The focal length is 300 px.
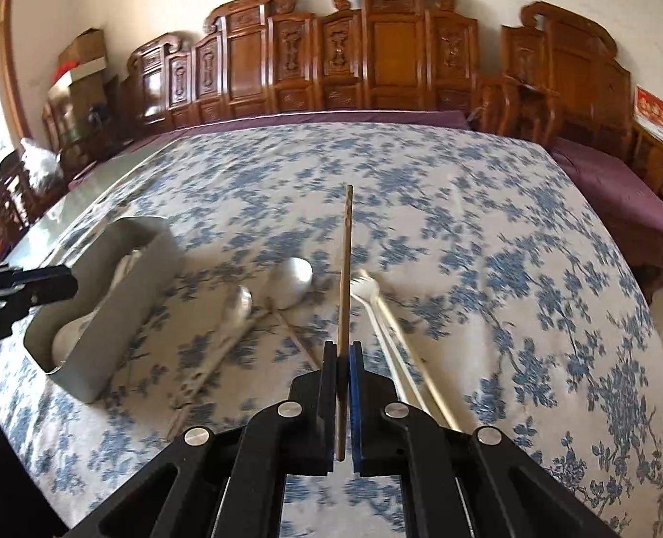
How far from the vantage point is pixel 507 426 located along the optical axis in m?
0.152

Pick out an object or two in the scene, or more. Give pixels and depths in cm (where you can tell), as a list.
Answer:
- metal spoon [240, 300]: 26.1 cm
- chopstick [345, 266]
- white fork [368, 285]: 23.2 cm
- ladle [296, 275]: 27.1 cm

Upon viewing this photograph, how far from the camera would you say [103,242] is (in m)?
0.293

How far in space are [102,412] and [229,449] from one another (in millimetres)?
219

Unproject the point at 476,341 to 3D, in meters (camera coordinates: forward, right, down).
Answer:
(0.204, 0.112, 0.055)

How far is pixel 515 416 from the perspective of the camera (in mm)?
156

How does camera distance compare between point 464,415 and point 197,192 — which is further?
point 197,192

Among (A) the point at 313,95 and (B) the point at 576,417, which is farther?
(A) the point at 313,95

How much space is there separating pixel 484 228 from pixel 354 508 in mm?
300

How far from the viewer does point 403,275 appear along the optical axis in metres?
0.264

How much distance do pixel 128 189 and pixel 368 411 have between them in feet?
2.238

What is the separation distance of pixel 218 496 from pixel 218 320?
0.203 metres

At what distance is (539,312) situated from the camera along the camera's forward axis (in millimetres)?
214

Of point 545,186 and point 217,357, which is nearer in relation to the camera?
point 217,357

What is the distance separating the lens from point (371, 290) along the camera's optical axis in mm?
228

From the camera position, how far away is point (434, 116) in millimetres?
995

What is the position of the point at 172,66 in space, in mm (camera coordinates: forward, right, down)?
(1236, -921, -1171)

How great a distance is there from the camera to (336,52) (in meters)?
1.043
